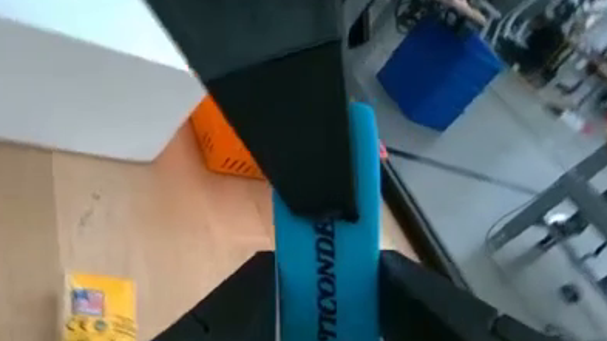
Q1. Up or down in my own frame, to aim at the blue eraser located at (x=328, y=250)?
A1. up

Q2. Which way and how far, horizontally and vertically, to line the fingers up with the yellow packet located at (x=101, y=303) (cm)? Number only. Use signs: + is right and down.
A2. [-9.0, +7.4]

Q3. How far is the yellow packet located at (x=101, y=303) beyond where the jaws currently end, along the gripper axis (cm)? Number only.
A3. 9.5

